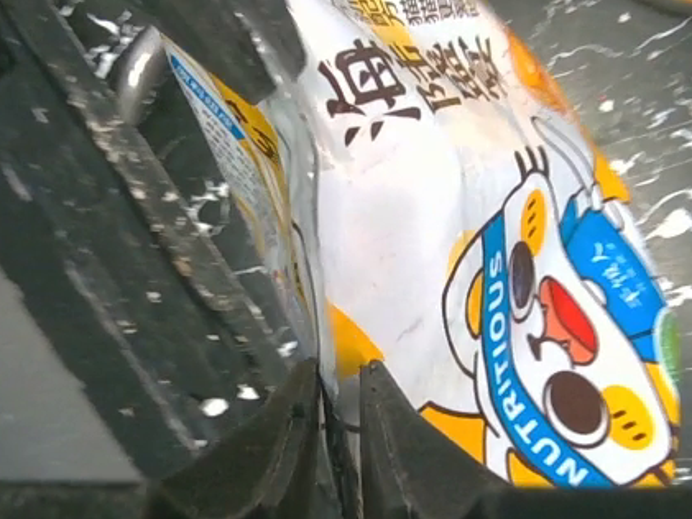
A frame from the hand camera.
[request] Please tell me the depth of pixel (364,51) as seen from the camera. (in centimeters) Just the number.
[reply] 16.2
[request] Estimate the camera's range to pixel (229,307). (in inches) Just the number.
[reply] 17.8
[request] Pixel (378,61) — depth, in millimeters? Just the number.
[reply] 164
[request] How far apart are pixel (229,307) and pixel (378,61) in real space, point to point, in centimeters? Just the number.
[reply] 31.3
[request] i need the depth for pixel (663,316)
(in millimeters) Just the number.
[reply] 252
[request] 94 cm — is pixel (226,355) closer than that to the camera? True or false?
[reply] true
